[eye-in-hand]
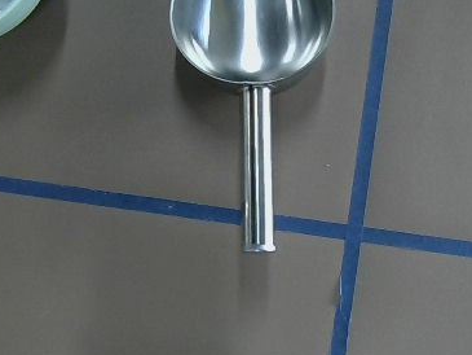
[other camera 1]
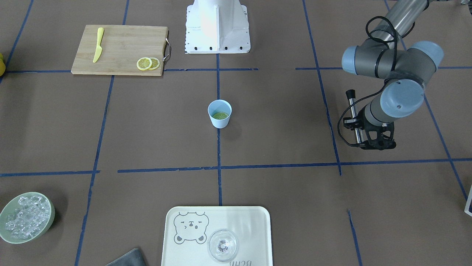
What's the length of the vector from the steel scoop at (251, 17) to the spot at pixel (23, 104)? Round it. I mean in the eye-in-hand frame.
Around 6 inches, point to point.
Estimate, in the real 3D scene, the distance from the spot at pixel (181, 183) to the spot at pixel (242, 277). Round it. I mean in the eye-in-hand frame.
3 inches or so.
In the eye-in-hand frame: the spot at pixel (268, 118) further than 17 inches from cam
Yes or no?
no
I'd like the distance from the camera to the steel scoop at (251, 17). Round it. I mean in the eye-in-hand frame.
About 14 inches.
